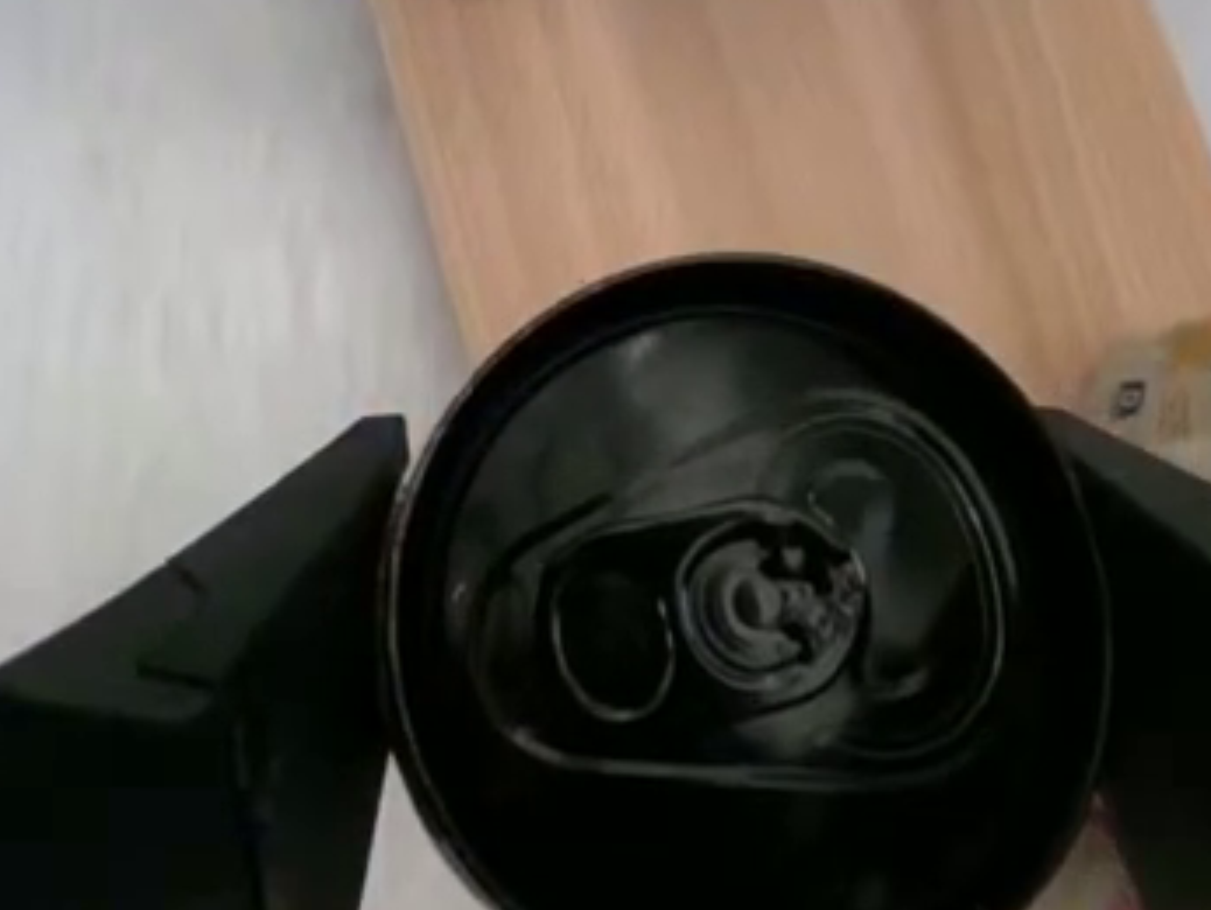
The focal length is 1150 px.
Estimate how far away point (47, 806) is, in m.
0.045
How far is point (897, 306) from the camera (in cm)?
9.6
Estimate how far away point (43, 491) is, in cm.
28.5
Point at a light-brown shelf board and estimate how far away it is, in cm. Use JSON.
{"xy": [873, 92], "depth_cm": 28.3}
